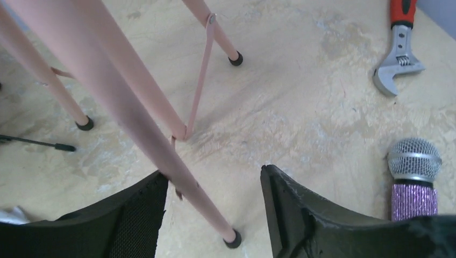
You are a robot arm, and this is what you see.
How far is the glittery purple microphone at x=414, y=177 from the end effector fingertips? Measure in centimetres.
23.7

